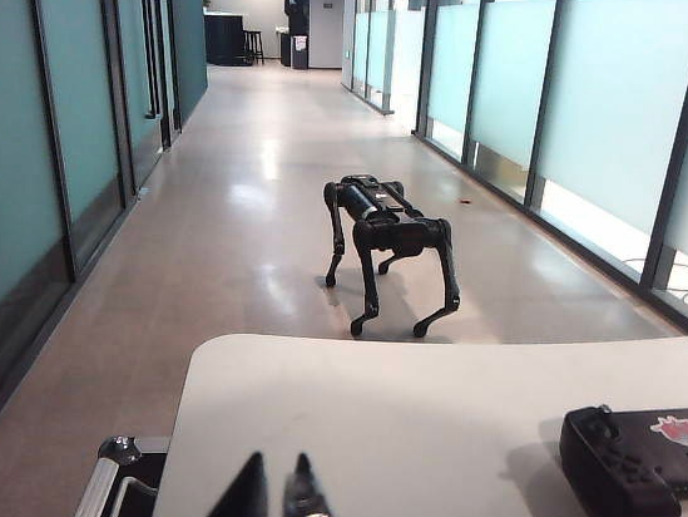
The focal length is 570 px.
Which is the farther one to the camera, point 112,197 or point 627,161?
point 112,197

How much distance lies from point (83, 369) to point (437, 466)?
1.577 meters

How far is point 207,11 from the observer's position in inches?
259.39

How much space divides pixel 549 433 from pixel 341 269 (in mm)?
2043

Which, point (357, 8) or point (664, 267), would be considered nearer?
point (664, 267)

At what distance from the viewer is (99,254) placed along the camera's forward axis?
8.326 ft

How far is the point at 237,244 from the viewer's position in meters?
2.751

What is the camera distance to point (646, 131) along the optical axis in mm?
2323

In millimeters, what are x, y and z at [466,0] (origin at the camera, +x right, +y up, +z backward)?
(871, 1831, -4037)

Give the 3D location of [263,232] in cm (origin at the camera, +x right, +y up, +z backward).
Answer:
(-41.3, 13.3, -291.2)

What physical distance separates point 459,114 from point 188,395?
4064mm

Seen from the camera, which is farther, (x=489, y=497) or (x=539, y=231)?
(x=539, y=231)

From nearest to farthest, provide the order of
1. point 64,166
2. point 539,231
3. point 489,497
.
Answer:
point 489,497 < point 64,166 < point 539,231

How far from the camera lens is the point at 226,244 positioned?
108.07 inches

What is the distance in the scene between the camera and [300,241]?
2820mm

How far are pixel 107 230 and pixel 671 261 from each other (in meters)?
2.476

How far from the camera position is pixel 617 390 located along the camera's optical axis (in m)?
0.558

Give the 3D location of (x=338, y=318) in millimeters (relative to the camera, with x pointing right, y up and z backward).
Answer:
(-19, -221, -2110)

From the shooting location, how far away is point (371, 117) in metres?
6.110

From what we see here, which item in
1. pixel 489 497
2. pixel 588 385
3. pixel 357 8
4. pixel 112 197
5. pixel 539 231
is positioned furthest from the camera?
pixel 357 8

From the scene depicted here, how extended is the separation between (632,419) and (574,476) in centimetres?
8.0

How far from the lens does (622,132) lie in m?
2.468

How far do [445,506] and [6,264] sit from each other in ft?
5.276
